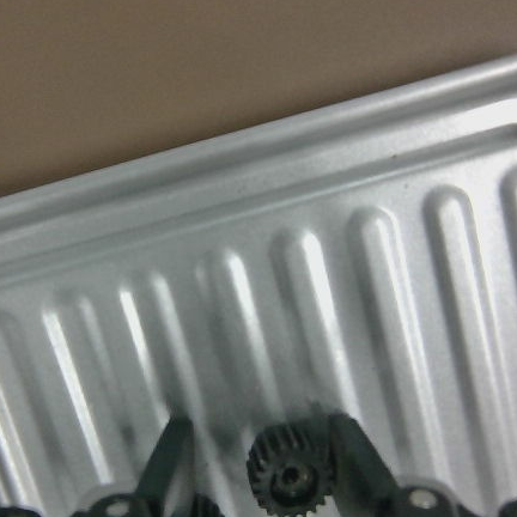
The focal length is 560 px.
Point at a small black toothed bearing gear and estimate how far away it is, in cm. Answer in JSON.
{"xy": [289, 467], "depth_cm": 12.8}
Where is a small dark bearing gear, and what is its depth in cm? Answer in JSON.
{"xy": [204, 509], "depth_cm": 11.1}
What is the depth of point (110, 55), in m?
0.138
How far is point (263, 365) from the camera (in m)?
0.148
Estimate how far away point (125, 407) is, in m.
0.149
